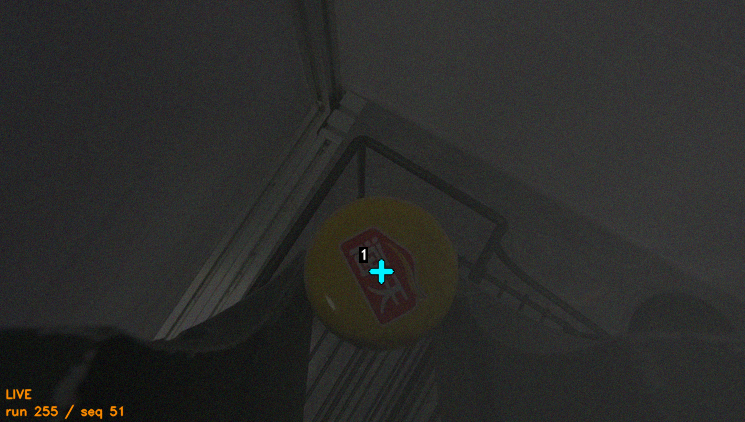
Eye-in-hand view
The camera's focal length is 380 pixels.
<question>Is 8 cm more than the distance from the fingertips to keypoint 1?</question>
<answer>Yes</answer>
